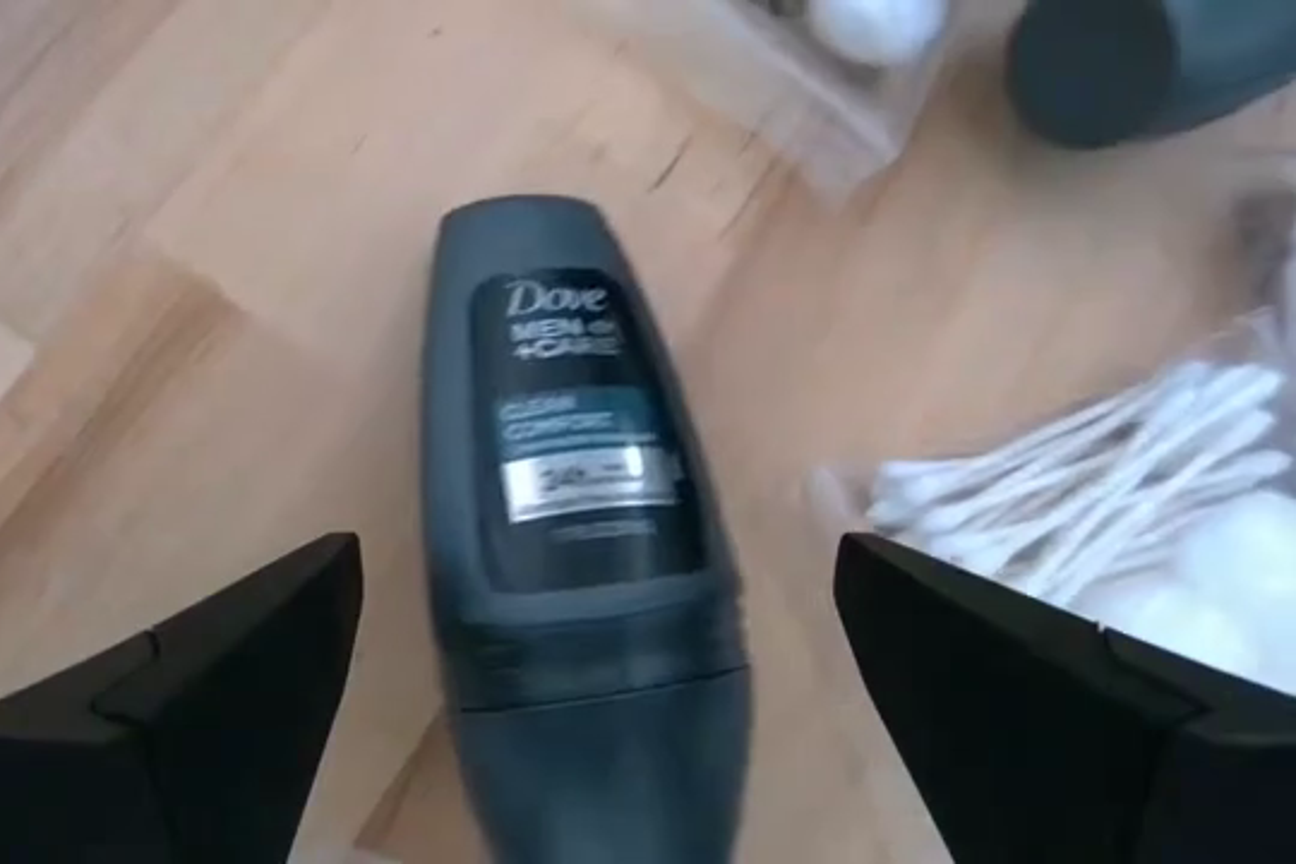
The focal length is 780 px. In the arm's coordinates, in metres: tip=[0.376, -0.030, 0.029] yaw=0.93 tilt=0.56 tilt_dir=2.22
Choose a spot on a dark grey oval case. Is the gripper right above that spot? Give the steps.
Dark grey oval case: pixel (586, 502)
Spot straight below the gripper: (605, 574)
Error right in the image: about -0.004 m
Error up in the image: about 0.010 m
Image right, in the arm's axes = (cos(yaw), sin(yaw)) = (cos(0.93), sin(0.93)) = (0.598, 0.802)
Image up, in the arm's axes = (-sin(yaw), cos(yaw)) = (-0.802, 0.598)
Move = error right * image right + error up * image up = -0.004 * (0.598, 0.802) + 0.010 * (-0.802, 0.598) = (-0.010, 0.003) m
Goal = tip + move = (0.376, -0.030) + (-0.010, 0.003) = (0.366, -0.027) m
Distance to move = sqrt((-0.010)^2 + 0.003^2) = 0.010 m
Lined up (within 0.02 m)? 0.010 < 0.02, so yes
